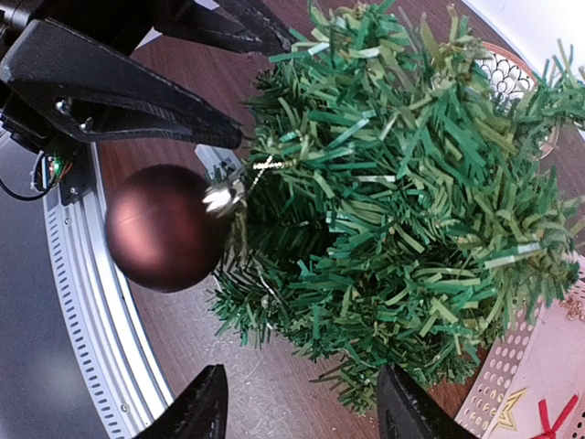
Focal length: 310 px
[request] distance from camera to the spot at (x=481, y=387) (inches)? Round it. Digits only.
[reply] 10
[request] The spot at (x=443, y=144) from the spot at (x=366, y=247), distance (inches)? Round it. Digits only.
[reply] 2
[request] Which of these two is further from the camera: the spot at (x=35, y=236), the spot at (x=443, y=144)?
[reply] spot at (x=35, y=236)
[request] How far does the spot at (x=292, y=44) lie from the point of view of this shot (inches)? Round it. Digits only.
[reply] 4
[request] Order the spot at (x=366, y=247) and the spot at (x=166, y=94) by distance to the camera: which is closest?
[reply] spot at (x=166, y=94)
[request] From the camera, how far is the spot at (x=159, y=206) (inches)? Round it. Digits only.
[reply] 4
